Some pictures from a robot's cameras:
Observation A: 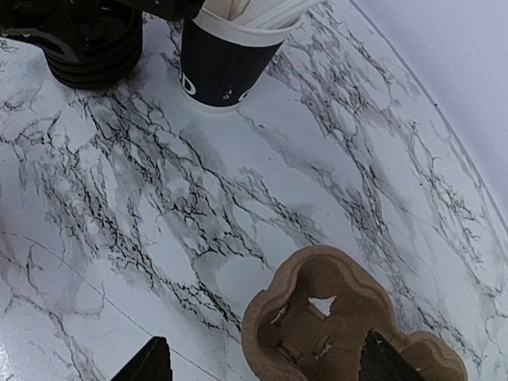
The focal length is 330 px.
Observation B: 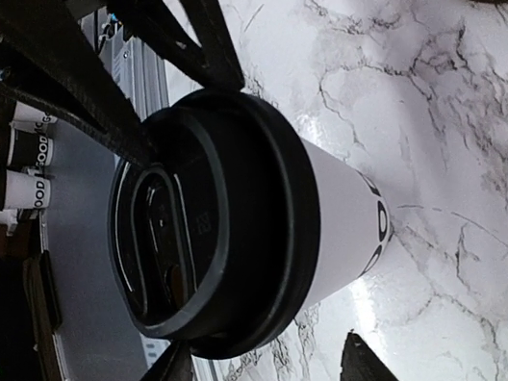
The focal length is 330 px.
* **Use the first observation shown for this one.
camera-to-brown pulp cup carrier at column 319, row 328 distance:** 24.0 centimeters
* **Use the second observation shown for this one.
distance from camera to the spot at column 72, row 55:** 6.7 centimeters
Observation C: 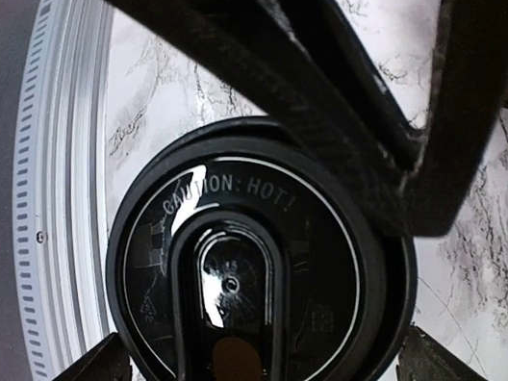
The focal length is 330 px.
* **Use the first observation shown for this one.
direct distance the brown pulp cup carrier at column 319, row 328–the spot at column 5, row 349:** 23.3 centimeters
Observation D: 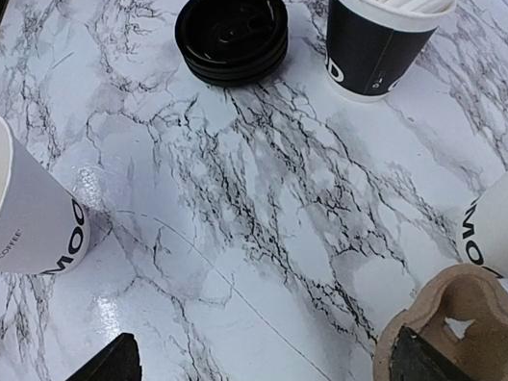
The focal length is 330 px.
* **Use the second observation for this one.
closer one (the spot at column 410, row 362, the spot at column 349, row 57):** The spot at column 410, row 362
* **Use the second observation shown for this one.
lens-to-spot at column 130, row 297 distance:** 10.3 centimeters
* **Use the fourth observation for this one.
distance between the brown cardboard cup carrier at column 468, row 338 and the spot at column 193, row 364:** 19.2 centimeters
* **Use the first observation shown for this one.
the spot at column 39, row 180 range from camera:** 21.8 centimeters
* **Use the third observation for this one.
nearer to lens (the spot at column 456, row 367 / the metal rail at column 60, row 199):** The spot at column 456, row 367
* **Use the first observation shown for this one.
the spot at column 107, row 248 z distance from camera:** 21.8 centimeters
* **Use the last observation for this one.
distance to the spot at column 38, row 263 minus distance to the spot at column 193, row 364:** -2.8 centimeters
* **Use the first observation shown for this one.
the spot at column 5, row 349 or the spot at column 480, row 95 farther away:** The spot at column 480, row 95
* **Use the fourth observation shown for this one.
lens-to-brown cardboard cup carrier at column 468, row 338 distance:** 18.6 centimeters
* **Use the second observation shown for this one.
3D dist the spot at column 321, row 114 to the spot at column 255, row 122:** 12.9 centimeters
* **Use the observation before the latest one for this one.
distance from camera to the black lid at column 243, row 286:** 7.5 centimeters
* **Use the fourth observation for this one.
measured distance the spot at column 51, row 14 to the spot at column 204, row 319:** 39.8 centimeters
